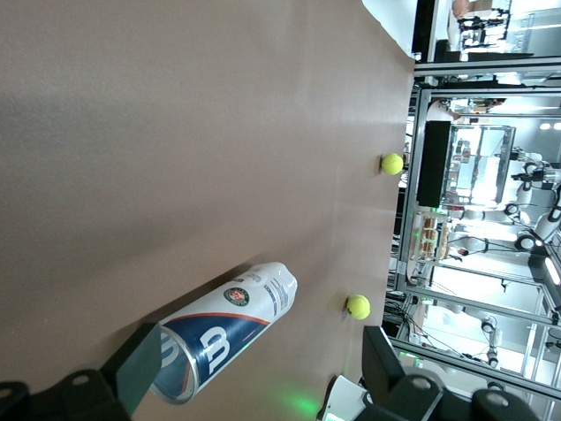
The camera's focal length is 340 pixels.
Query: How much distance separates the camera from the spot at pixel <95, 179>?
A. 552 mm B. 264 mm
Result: B. 264 mm
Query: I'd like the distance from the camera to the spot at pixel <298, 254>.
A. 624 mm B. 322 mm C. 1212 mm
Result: A. 624 mm
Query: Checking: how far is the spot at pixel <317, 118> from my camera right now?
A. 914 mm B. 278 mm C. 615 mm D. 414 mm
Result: C. 615 mm
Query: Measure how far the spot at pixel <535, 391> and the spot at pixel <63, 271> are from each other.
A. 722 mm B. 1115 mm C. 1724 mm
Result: C. 1724 mm
